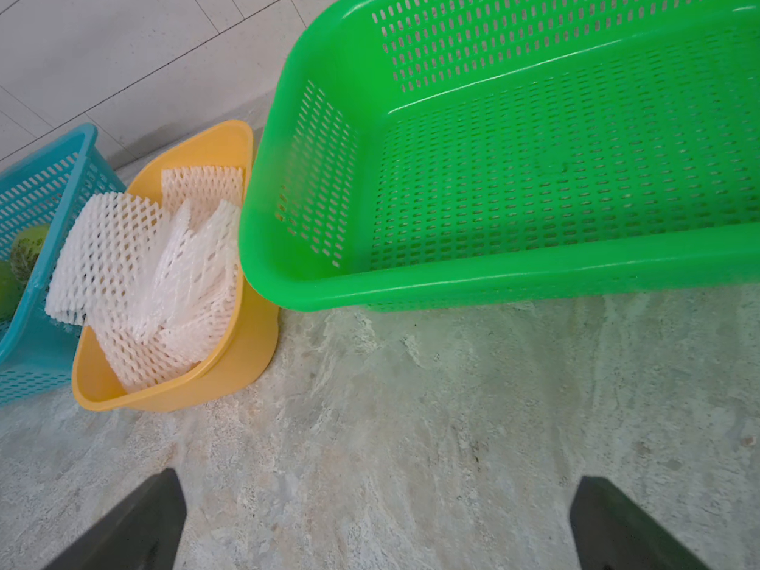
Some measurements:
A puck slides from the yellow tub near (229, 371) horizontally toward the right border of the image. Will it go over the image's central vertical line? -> yes
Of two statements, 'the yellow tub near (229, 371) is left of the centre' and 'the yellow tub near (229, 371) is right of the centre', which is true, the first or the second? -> the first
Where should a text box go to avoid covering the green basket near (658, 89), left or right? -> left
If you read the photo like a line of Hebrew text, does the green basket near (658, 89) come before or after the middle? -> before
